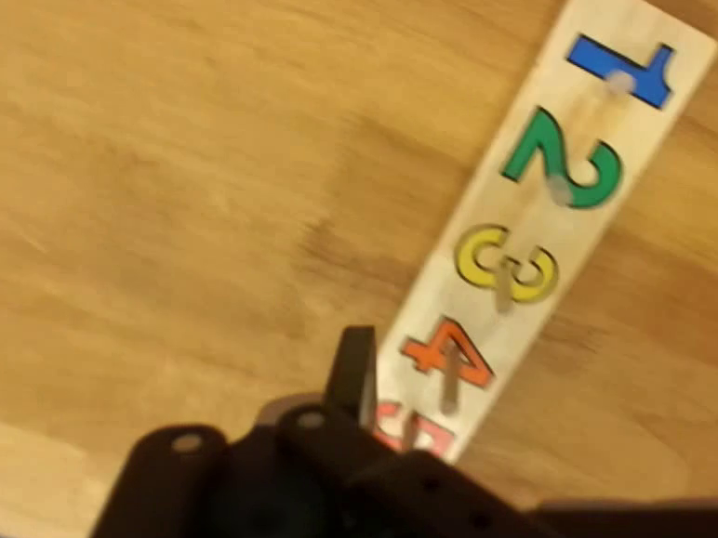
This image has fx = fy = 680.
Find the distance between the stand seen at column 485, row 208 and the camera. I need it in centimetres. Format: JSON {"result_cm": 26.2}
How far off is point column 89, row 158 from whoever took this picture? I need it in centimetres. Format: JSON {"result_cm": 28.2}
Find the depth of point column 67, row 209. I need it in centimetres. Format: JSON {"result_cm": 29.2}
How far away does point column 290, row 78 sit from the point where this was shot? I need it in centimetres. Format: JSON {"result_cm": 25.7}
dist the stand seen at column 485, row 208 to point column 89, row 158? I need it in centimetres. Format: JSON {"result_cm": 15.6}
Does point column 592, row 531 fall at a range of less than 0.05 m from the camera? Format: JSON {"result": false}
